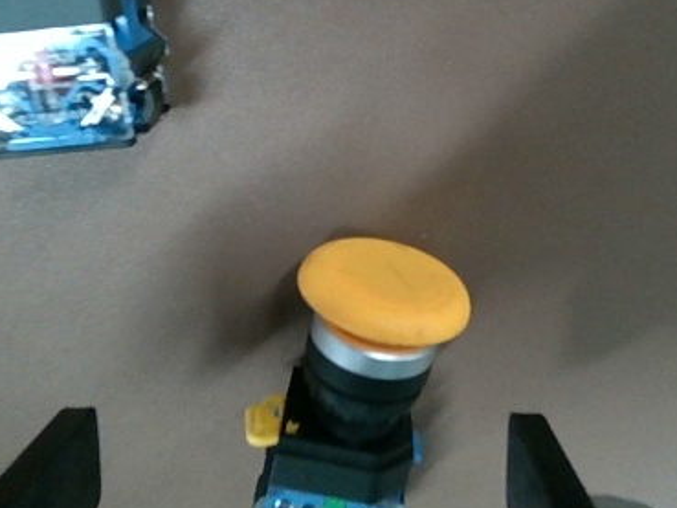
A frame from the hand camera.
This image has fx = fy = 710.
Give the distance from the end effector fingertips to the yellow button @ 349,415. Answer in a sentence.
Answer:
The gap between the jaw tips and the yellow button @ 349,415 is about 0.5 in.
